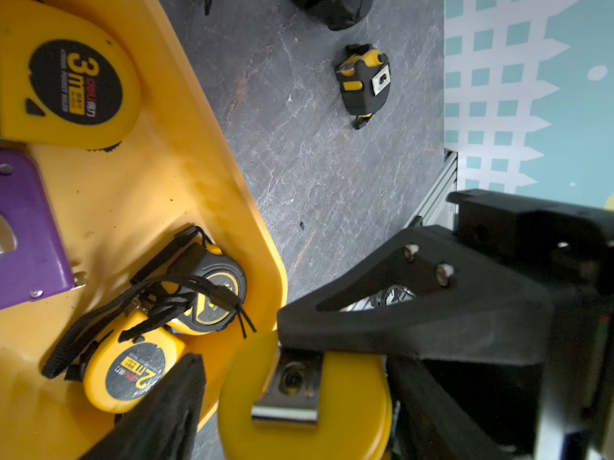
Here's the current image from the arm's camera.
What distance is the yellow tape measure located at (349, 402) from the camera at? 7.6 cm
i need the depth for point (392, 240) 12.7 cm
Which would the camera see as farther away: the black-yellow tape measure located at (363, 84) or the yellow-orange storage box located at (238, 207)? the black-yellow tape measure
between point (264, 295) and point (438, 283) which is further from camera point (264, 295)
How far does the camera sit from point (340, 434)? 7.1 cm
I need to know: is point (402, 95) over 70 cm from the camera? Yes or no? no
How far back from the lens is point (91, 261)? 15.7 cm
